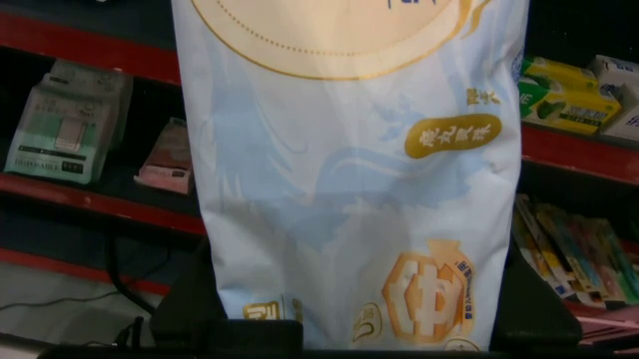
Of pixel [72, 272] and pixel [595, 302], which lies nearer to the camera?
Pixel [595, 302].
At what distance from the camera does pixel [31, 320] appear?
0.990 meters.
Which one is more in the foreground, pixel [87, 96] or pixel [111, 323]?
Pixel [87, 96].
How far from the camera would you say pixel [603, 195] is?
0.779 meters.
